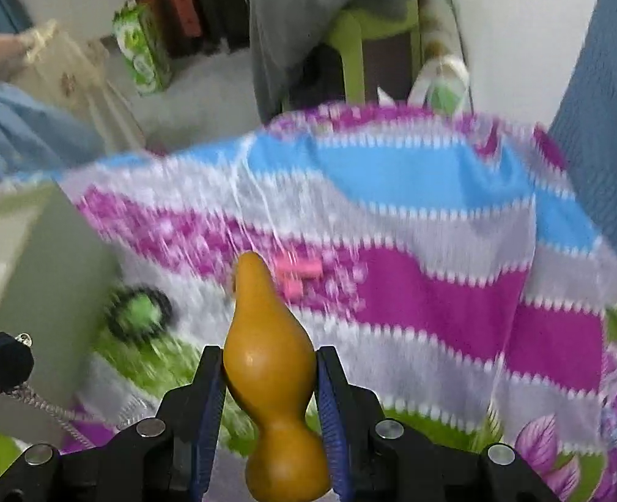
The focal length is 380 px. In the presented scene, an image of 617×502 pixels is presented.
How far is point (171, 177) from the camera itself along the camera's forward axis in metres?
0.352

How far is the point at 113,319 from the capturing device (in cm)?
25.9

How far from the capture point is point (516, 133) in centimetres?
29.3

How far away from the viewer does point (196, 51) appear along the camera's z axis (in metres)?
1.471

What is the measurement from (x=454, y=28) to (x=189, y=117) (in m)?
0.895

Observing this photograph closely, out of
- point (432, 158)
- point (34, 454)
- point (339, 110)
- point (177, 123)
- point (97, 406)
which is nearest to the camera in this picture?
point (34, 454)

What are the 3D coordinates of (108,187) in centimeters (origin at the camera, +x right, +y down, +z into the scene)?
(-20.5, -6.8, 34.6)

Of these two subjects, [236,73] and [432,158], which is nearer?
[432,158]

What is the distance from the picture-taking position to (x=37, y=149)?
1.627 ft

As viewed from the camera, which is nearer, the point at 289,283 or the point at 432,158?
the point at 289,283

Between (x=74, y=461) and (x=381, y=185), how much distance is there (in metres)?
0.301

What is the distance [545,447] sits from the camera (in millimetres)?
182

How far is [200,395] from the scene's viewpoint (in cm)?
9.0

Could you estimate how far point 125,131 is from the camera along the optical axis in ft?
2.755

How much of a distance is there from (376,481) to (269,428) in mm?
42

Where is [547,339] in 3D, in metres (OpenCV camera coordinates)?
(0.175, 0.061, 0.226)

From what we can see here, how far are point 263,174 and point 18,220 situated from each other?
22.9cm
